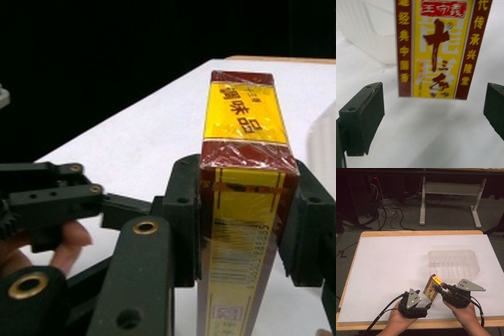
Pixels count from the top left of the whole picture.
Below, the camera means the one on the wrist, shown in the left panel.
[request] What's the depth to the yellow-and-maroon box at (242, 210), in millimetres?
[reply] 81
[request] What's the depth to the surface at (315, 307), in millimetres?
[reply] 176
[request] What's the depth to the surface at (179, 147), in millimetres?
[reply] 381
[request] What's the depth to the surface at (165, 262), in millimetres?
[reply] 60
[request] What's the depth to the surface at (96, 199), in millimetres?
[reply] 158
[request] What's the depth to the surface at (332, 310), in millimetres?
[reply] 66
[request] In this picture, how far from the camera is the surface at (189, 50), in millimetres?
[reply] 1243
[request] Is distance camera to the surface at (123, 140) smaller than 800mm? (Y/N)
[reply] Y.
